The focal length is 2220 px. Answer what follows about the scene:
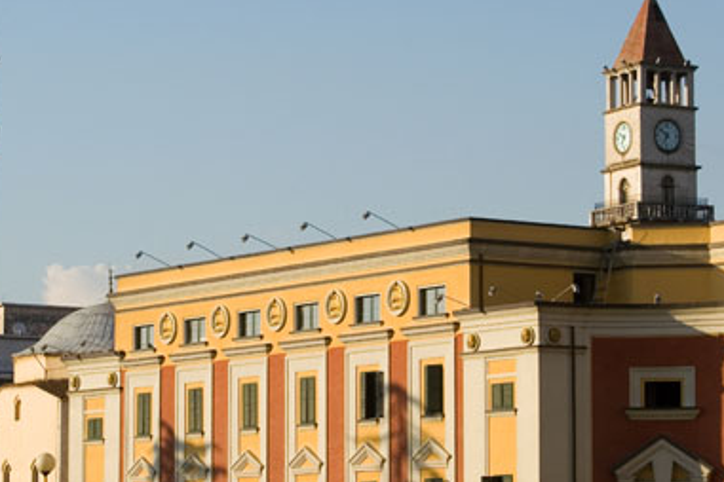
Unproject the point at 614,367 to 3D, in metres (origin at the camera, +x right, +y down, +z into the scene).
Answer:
(8.05, 4.03, 70.80)

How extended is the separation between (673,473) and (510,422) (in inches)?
212

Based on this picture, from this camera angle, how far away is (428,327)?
73551mm

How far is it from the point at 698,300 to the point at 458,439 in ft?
29.8

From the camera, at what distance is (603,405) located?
7054 centimetres

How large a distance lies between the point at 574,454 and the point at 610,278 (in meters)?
7.63

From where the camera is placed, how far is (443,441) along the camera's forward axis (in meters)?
72.7

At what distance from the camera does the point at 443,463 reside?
7266cm

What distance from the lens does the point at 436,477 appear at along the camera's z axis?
73.0 metres

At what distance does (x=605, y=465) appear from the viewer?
2777 inches

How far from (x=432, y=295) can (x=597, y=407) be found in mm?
7211

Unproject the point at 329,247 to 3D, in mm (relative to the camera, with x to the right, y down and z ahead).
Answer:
(-1146, 236, 78874)

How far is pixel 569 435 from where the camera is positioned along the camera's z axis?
6985cm

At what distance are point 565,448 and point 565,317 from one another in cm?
412

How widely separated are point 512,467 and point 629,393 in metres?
4.50

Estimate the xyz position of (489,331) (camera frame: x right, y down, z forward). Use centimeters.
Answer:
(406, 288, 7093)

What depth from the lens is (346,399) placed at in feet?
252

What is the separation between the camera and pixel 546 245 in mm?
74628
